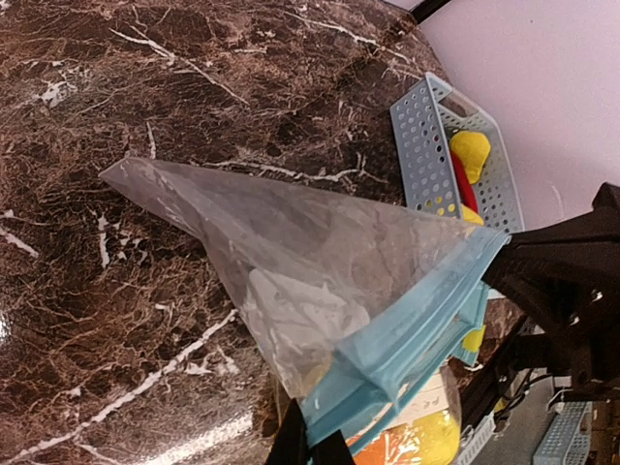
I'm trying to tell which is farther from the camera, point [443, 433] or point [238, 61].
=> point [238, 61]
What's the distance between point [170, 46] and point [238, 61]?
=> 77 mm
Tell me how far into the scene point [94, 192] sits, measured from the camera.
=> 222 mm
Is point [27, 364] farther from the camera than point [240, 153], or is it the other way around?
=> point [240, 153]
